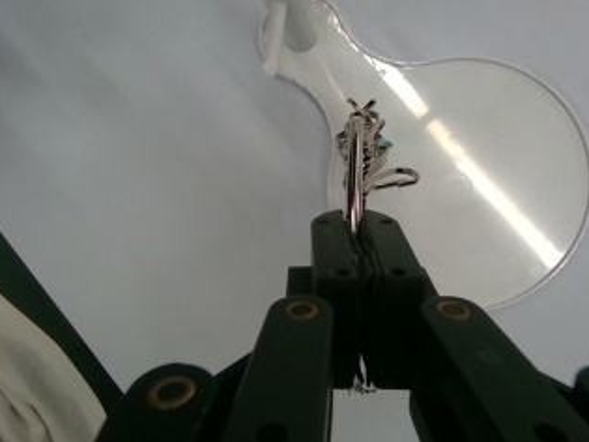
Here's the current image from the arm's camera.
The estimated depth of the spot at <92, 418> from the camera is 431 millimetres.
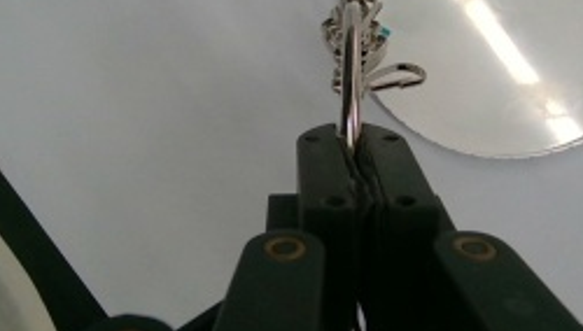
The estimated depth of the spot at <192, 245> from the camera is 317 millimetres.
